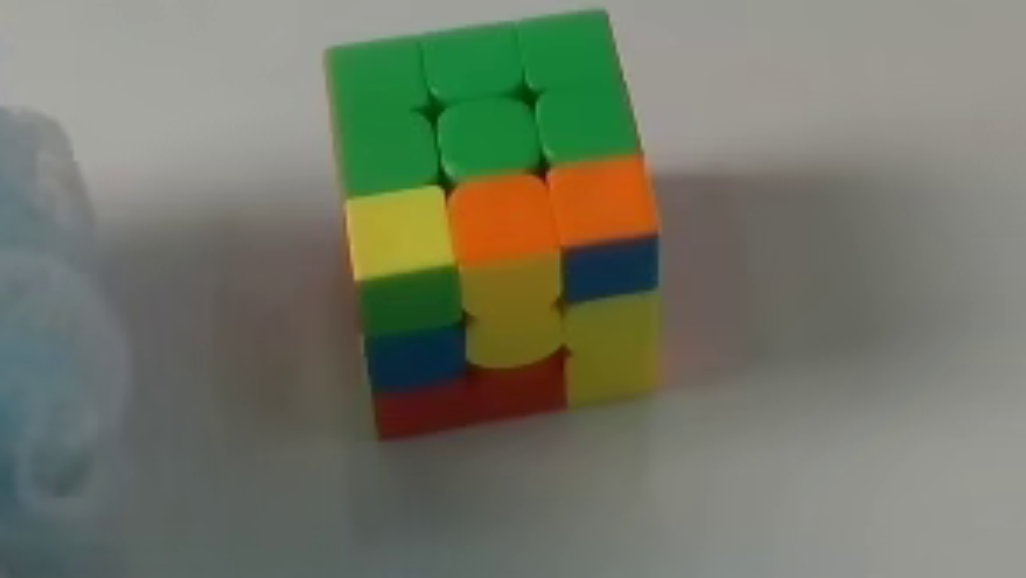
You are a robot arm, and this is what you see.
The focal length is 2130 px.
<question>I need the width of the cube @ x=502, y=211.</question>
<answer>Roughly 2.1 inches.</answer>
